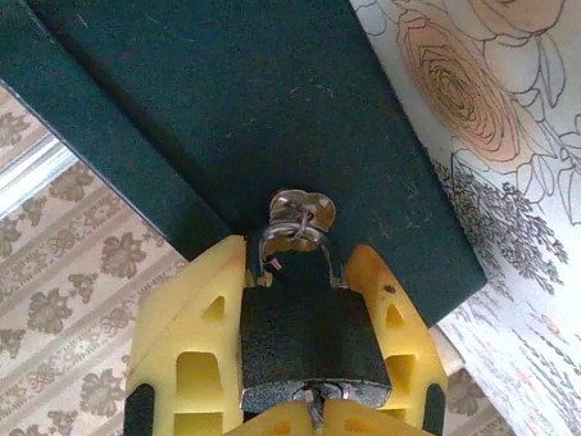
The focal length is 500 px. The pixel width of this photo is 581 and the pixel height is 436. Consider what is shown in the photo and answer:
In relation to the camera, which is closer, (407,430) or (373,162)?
(407,430)

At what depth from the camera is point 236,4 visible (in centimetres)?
11.8

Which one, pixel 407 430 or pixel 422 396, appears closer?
pixel 407 430

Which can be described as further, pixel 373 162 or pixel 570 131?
pixel 373 162

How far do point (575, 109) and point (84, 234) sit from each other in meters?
0.756

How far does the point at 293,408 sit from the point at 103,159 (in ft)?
0.246

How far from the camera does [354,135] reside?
14.1 centimetres

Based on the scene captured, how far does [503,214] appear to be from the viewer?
0.423 ft

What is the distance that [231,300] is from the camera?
0.111 meters

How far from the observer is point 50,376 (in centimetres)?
72.4

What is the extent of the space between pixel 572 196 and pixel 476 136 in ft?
0.091

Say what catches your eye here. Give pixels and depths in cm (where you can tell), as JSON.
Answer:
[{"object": "key", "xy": [316, 396]}, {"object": "blue painted box", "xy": [218, 85], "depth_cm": 12.4}, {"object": "metal ring", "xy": [299, 216]}, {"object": "small black padlock", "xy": [307, 340], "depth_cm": 10.6}]

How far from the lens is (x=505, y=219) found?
0.424 ft

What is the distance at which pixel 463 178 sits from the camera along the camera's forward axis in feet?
0.456

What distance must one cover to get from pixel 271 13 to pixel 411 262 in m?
0.092

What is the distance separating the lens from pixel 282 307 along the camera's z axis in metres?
0.113

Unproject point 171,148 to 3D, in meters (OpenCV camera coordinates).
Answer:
(-0.029, -0.017, 0.126)

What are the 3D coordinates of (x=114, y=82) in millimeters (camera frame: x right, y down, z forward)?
(-40, -31, 117)
